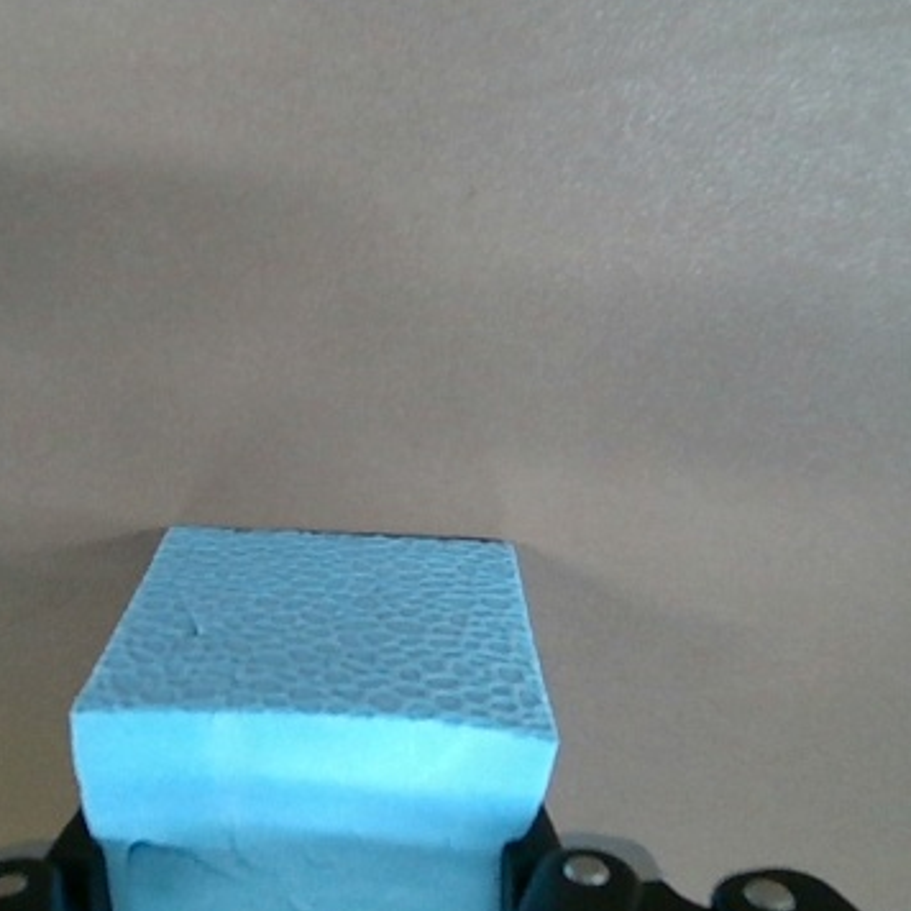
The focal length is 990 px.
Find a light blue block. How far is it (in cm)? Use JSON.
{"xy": [313, 725], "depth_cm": 11.6}
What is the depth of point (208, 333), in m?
0.164
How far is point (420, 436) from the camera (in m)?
0.169
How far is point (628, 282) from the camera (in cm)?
16.4
